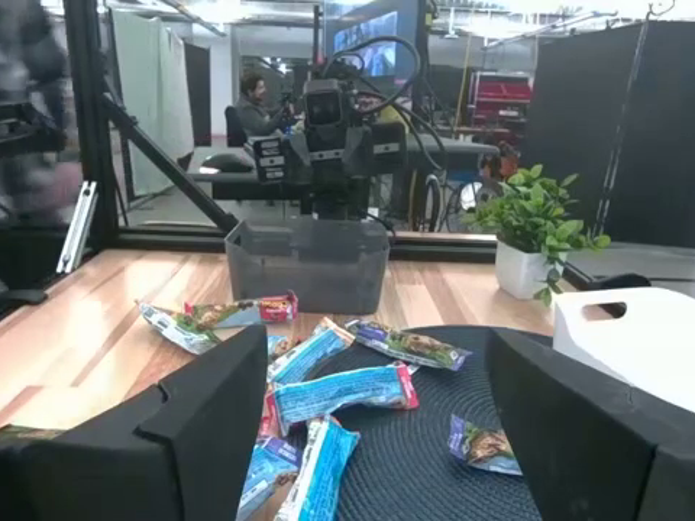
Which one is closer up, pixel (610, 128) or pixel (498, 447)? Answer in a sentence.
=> In this photo, of pixel (610, 128) and pixel (498, 447), the one closer to the camera is pixel (498, 447).
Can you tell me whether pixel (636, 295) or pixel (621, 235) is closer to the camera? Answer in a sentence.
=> Between pixel (636, 295) and pixel (621, 235), the one that comes first in depth is pixel (636, 295).
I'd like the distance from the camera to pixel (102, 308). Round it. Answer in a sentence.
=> From the viewpoint of this photo, pixel (102, 308) is 54 centimeters away.
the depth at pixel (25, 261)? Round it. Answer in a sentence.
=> From where the picture was taken, pixel (25, 261) is about 68 centimeters away.
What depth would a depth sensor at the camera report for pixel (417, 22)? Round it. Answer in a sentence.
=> The picture puts pixel (417, 22) at a depth of 95 centimeters.
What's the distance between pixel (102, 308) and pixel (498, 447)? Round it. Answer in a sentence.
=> The distance separating pixel (102, 308) and pixel (498, 447) is roughly 45 centimeters.
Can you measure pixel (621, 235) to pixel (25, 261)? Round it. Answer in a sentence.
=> A straight line from pixel (621, 235) to pixel (25, 261) would be 413 centimeters long.
